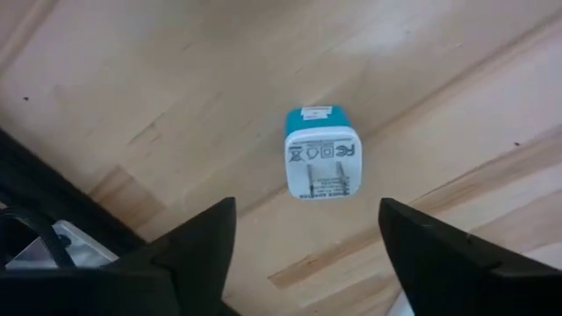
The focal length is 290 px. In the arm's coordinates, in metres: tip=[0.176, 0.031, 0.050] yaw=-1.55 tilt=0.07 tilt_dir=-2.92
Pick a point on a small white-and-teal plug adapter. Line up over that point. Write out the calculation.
Small white-and-teal plug adapter: at (322, 164)
Where the gripper would land: (300, 154)
Gap right in the image ≈ 0.014 m
Gap up in the image ≈ -0.007 m
Image right, in the arm's axes = (cos(yaw), sin(yaw)) = (cos(-1.55), sin(-1.55)) = (0.021, -1.000)
Image up, in the arm's axes = (-sin(yaw), cos(yaw)) = (1.000, 0.021)
Move = gap right × image right + gap up × image up = 0.014 × (0.021, -1.000) + (-0.007) × (1.000, 0.021) = (-0.007, -0.014) m
Goal = tip + move = (0.176, 0.031) + (-0.007, -0.014) = (0.169, 0.017) m
Distance to move = √((-0.007)² + (-0.014)²) = 0.016 m
Lined up to begin with (within 0.02 m)? 0.016 < 0.02, so yes
